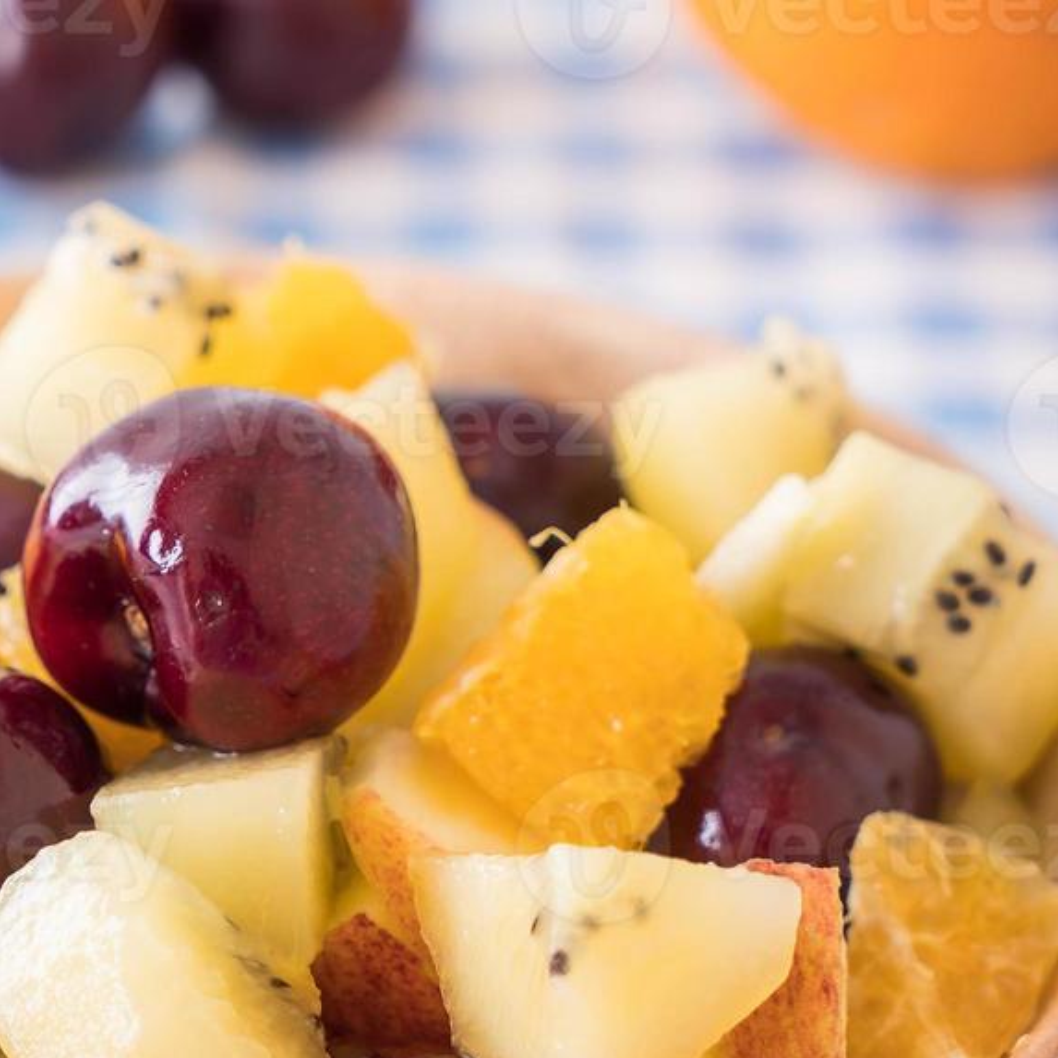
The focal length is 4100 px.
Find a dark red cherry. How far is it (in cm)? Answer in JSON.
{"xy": [226, 571], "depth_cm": 28.6}
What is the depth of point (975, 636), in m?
0.32
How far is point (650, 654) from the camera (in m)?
0.30
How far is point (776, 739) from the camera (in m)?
0.31
